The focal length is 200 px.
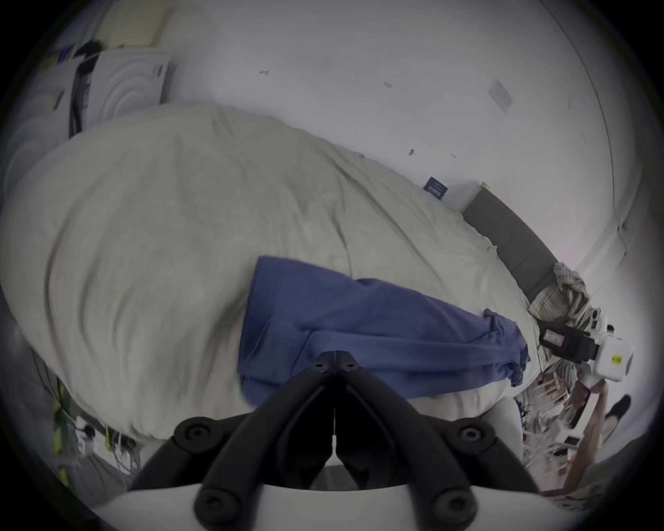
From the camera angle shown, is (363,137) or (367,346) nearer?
(367,346)

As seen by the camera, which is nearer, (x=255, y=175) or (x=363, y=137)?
(x=255, y=175)

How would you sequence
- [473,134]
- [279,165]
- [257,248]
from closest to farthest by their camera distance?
[257,248]
[279,165]
[473,134]

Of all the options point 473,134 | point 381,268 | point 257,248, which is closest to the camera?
point 257,248

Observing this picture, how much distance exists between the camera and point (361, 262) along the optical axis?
11.68 inches

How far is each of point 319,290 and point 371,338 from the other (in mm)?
72

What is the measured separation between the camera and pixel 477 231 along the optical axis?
1049 mm

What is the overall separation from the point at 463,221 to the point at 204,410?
53.22 inches

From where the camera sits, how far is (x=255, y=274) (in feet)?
0.592

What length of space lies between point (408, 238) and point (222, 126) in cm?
64.9

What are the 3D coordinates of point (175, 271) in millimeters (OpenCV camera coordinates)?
(-155, 5, 156)

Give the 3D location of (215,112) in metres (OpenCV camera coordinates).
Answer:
(-0.487, -0.643, 0.559)

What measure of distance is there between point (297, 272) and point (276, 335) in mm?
68

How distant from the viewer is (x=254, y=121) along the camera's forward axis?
634mm

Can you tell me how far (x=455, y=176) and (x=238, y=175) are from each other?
1.393 meters

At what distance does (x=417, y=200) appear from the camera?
0.789m

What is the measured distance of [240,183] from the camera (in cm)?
29.2

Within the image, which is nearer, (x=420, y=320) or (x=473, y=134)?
(x=420, y=320)

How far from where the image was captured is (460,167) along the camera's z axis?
3.512 ft

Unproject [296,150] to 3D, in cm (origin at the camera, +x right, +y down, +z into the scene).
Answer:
(-10.9, -35.4, 53.0)

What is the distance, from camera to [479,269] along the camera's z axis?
592 millimetres

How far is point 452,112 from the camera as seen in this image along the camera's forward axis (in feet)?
2.657

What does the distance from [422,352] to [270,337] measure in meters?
0.165
